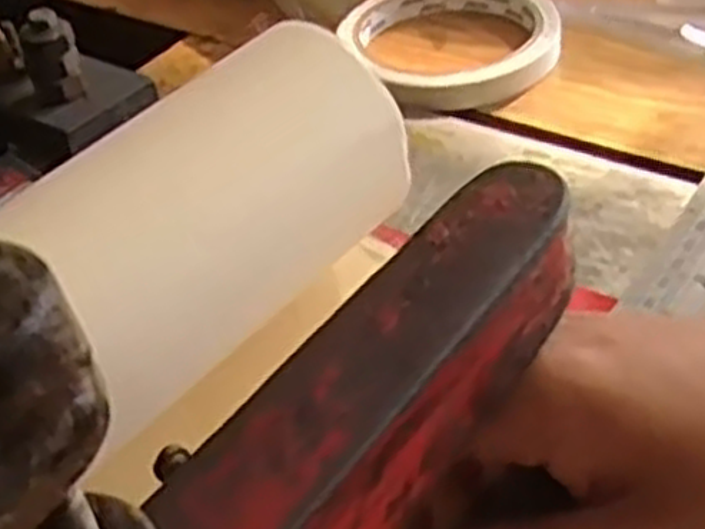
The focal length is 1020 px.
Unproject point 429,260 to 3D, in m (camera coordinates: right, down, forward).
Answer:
(0.015, -0.001, 0.197)

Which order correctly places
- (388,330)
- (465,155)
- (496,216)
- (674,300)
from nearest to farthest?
(388,330) → (496,216) → (674,300) → (465,155)

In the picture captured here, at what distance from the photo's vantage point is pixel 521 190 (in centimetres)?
21.1

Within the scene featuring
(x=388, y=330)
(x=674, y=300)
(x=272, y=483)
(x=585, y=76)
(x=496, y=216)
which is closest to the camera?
(x=272, y=483)

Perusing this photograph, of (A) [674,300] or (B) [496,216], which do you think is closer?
(B) [496,216]

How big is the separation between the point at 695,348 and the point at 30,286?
0.533 feet

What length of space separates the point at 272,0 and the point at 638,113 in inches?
7.54

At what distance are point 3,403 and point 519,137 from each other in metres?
0.315

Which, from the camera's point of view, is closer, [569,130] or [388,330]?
[388,330]

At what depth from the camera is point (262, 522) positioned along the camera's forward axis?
6.06 inches

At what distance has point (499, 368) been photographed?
20.2 centimetres

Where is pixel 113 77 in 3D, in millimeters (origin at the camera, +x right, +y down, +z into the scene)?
(-101, -79, 439)

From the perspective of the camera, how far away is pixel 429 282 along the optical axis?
19.3 centimetres

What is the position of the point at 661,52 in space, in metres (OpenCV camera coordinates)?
(0.132, -0.091, 0.434)

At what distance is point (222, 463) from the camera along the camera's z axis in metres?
0.164

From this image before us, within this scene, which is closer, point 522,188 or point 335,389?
point 335,389

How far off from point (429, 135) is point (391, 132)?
0.354ft

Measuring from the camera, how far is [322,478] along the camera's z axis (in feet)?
0.522

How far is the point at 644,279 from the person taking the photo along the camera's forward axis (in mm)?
317

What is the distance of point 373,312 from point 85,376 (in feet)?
0.285

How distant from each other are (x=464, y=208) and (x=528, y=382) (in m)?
0.038

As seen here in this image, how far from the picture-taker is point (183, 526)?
15.5 centimetres

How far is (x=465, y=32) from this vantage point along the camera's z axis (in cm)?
46.7
